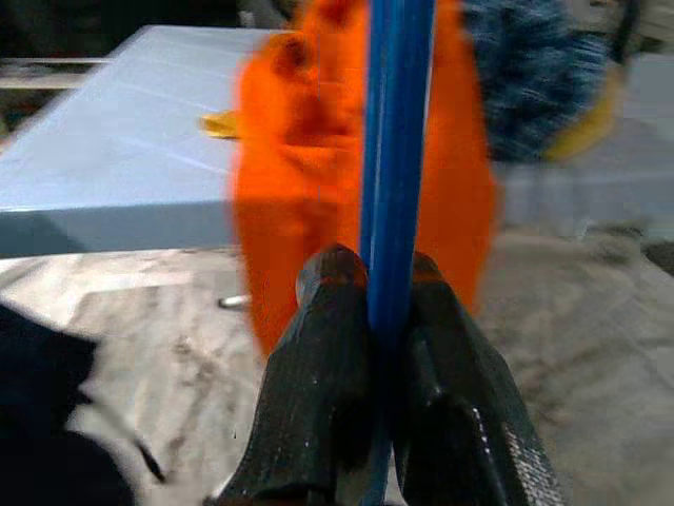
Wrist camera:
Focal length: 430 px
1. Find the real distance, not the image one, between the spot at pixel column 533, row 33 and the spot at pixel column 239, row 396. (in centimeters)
90.8 centimeters
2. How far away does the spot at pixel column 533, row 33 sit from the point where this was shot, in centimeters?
32.6 centimeters
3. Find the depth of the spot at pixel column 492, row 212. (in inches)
12.7 inches
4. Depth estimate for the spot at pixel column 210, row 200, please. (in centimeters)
30.1 centimeters
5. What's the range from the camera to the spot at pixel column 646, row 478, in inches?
33.8 inches
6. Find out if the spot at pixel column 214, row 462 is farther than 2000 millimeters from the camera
no
